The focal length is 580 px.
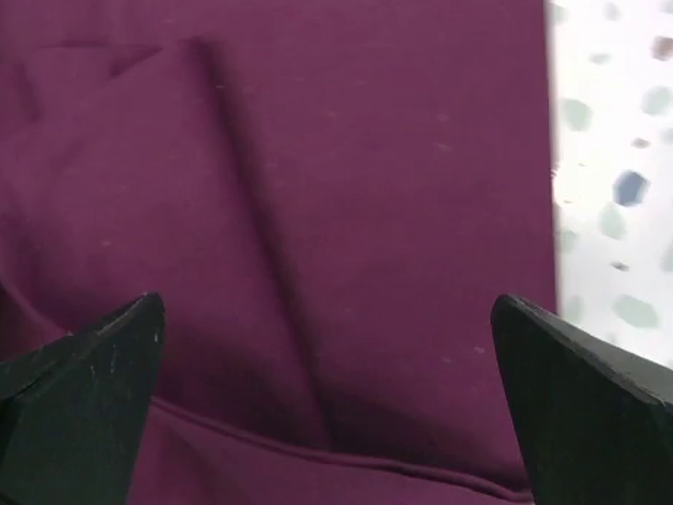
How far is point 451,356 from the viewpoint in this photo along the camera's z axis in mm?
266

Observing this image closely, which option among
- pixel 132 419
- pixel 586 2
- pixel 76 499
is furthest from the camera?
pixel 586 2

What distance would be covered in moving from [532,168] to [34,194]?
225 mm

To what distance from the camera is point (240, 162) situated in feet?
0.89

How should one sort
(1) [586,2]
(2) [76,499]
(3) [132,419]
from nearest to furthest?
(2) [76,499] < (3) [132,419] < (1) [586,2]

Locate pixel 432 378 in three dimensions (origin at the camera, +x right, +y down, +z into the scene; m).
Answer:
(0.044, 0.058, 0.267)

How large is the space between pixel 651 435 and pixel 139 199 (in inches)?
9.51

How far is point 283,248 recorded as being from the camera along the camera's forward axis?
0.27 meters

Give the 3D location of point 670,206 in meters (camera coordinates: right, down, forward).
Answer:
(0.150, -0.021, 0.256)

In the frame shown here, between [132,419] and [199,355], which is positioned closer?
[132,419]

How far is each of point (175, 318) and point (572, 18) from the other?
0.23 meters

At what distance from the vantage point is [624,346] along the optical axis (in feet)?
0.85

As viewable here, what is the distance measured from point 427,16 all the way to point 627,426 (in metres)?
0.22

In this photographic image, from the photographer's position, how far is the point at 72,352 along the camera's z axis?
0.10 metres

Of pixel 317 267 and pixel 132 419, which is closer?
pixel 132 419

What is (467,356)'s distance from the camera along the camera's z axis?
0.27 metres

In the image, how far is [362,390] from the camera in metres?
0.27

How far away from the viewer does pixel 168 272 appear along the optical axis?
27.1cm

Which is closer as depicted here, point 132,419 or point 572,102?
point 132,419

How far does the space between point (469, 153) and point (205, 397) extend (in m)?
0.17

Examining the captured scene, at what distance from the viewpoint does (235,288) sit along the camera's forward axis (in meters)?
0.27

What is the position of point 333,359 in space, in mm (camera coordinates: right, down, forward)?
(-1, 50, 271)

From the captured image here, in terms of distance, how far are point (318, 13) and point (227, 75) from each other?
2.05 inches
